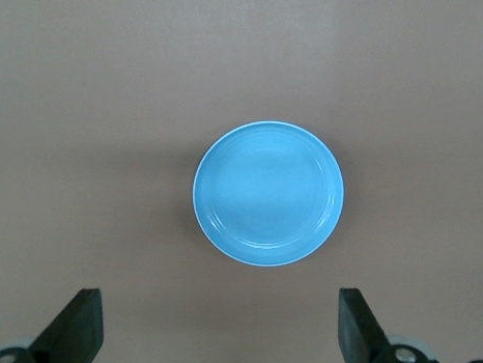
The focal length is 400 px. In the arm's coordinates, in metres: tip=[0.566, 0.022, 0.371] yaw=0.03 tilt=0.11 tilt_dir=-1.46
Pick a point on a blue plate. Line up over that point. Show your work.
Blue plate: at (267, 187)
Going straight down, the gripper lands at: (236, 137)
Error right in the picture ~ 0.041 m
Error up in the picture ~ -0.070 m
Picture right, in the arm's axes = (cos(yaw), sin(yaw)) = (cos(0.03), sin(0.03)) = (1.000, 0.030)
Picture up, in the arm's axes = (-sin(yaw), cos(yaw)) = (-0.030, 1.000)
Move = error right * picture right + error up * picture up = 0.041 * (1.000, 0.030) + (-0.070) * (-0.030, 1.000) = (0.043, -0.069) m
Target = tip + move = (0.566, 0.022) + (0.043, -0.069) = (0.609, -0.047) m
Distance to move = sqrt(0.043**2 + (-0.069)**2) = 0.081 m
Lined up to begin with (within 0.02 m)? 0.081 >= 0.02, so no
